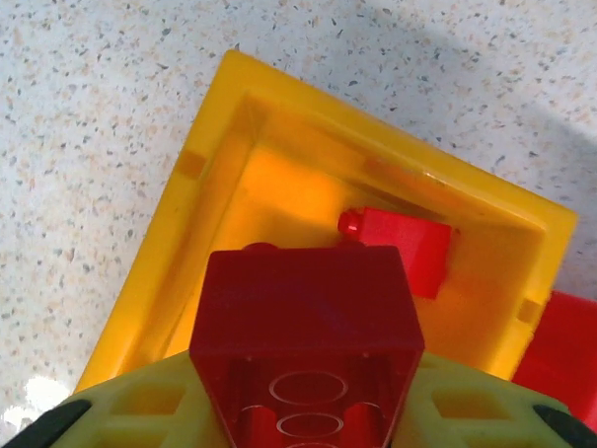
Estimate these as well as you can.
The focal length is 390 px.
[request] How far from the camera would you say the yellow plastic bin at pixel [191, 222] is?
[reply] 4.5 inches
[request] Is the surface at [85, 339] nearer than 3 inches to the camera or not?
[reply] no
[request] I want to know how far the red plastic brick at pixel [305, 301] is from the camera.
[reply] 2.4 inches
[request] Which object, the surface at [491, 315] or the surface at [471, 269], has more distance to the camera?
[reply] the surface at [471, 269]
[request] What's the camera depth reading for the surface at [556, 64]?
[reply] 7.8 inches
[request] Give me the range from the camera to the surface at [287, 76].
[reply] 4.2 inches
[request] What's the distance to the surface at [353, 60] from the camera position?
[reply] 7.4 inches
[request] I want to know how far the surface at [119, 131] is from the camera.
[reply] 7.1 inches
